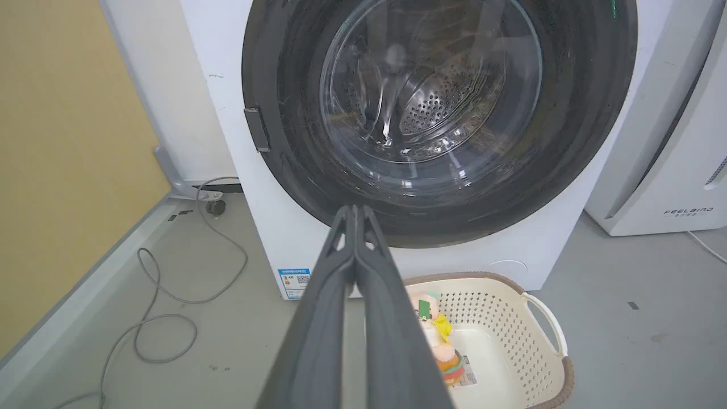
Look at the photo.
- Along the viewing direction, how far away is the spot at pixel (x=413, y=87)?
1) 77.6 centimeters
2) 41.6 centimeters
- 2
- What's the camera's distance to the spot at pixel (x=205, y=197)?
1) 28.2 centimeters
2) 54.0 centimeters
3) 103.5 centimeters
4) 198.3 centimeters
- 3
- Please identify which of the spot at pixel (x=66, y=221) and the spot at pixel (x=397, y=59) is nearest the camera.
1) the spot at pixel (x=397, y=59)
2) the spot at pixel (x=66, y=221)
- 1
